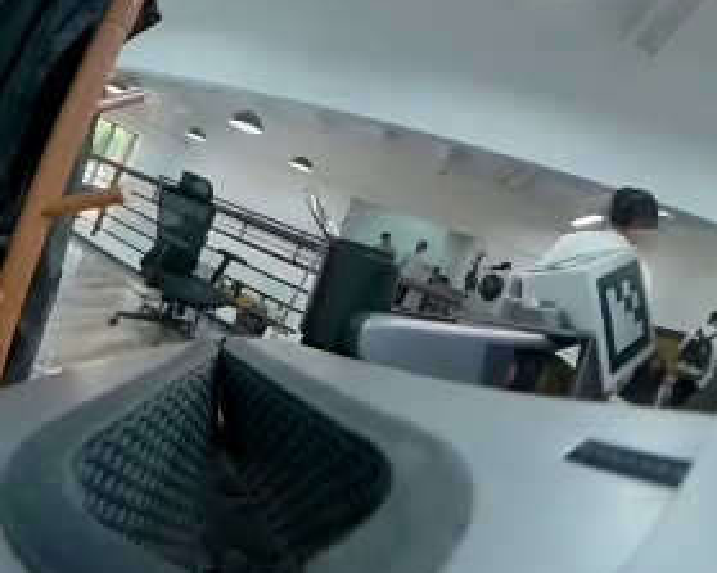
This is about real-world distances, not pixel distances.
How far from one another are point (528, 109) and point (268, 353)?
3684mm

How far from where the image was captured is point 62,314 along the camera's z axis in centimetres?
201.7

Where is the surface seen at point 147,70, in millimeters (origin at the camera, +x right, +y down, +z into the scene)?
(-2202, -2287, 3306)

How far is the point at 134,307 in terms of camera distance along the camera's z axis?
2692 millimetres

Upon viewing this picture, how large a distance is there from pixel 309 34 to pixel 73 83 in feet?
11.793

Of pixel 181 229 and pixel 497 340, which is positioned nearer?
pixel 497 340

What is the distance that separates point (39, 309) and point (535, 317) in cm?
45.4

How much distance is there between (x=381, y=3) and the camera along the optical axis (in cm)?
304.4

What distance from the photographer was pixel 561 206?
518.1 cm

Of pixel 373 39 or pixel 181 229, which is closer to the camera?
pixel 181 229

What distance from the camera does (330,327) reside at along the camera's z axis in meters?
0.191

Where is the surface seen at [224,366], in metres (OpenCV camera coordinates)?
(-0.034, 0.023, 0.105)

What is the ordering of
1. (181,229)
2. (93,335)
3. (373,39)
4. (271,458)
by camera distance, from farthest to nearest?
(373,39), (181,229), (93,335), (271,458)

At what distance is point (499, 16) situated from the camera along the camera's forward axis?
3.014 meters

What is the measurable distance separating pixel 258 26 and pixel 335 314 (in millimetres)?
3984

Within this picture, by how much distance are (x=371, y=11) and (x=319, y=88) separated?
893 millimetres

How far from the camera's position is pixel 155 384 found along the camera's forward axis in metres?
0.079

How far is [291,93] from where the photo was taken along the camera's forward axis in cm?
326.1

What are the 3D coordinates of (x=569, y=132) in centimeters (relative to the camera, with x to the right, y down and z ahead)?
(183.9, -114.1, 316.8)

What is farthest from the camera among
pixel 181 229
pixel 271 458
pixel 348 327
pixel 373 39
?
pixel 373 39

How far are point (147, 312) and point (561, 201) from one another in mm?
5026

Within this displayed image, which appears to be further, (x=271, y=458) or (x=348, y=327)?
(x=348, y=327)

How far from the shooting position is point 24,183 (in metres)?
0.281
